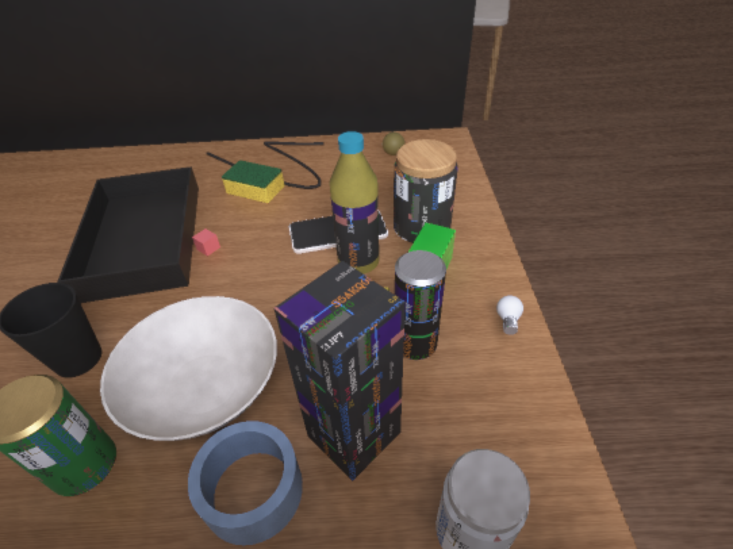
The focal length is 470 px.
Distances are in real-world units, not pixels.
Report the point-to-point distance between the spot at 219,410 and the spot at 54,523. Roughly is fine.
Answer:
About 177 mm apart.
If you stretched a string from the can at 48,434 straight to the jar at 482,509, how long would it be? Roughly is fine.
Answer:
That's roughly 358 mm.
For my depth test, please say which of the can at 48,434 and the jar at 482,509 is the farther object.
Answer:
I think the can.
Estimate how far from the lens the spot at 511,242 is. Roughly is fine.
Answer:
About 703 mm.
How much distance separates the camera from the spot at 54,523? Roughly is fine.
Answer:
The depth is 436 mm.
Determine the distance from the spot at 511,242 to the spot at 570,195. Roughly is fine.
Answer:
Approximately 1351 mm.
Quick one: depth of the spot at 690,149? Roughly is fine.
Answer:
Roughly 2098 mm from the viewpoint.
